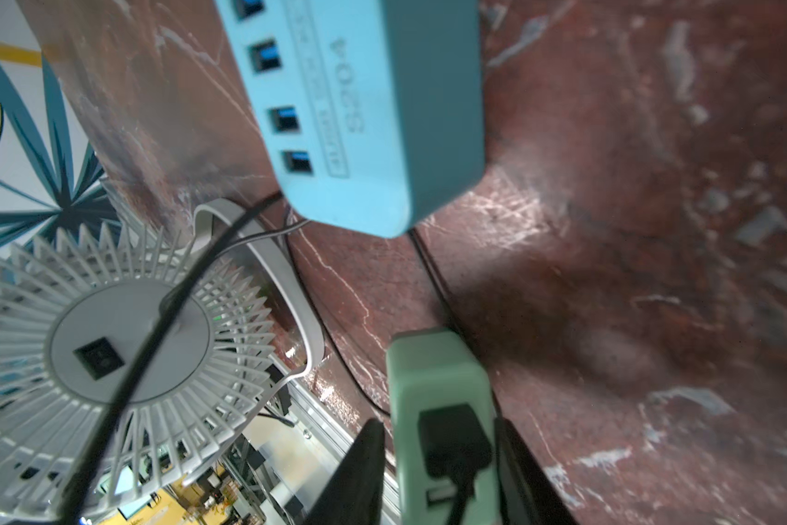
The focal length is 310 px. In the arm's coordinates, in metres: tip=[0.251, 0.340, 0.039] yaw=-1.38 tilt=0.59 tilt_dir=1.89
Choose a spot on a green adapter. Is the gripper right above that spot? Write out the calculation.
Green adapter: pixel (434, 369)
Going straight down, the gripper lands at: (439, 435)
Gap right in the image ≈ -0.005 m
Gap up in the image ≈ 0.022 m
Image right, in the arm's axes = (cos(yaw), sin(yaw)) = (cos(-1.38), sin(-1.38)) = (0.190, -0.982)
Image up, in the arm's axes = (-sin(yaw), cos(yaw)) = (0.982, 0.190)
Move = gap right · image right + gap up · image up = -0.005 · (0.190, -0.982) + 0.022 · (0.982, 0.190) = (0.021, 0.009) m
Target = tip + move = (0.251, 0.340) + (0.021, 0.009) = (0.272, 0.349) m
Length of the move = √(0.021² + 0.009²) = 0.023 m
Lined up (within 0.02 m)? 0.023 ≥ 0.02, so no
